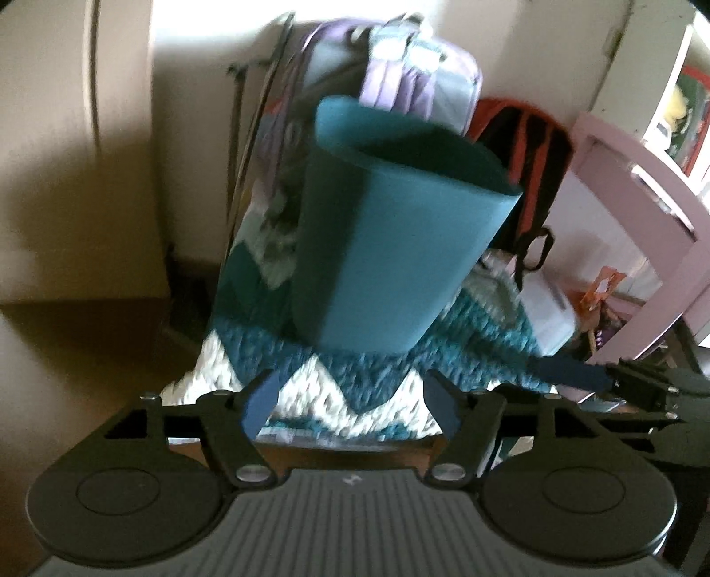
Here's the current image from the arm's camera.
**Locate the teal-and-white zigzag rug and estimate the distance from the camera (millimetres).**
(x=355, y=390), 439 mm

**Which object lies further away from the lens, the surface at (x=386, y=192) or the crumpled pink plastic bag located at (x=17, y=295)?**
not in the image

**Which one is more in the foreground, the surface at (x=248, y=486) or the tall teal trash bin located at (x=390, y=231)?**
surface at (x=248, y=486)

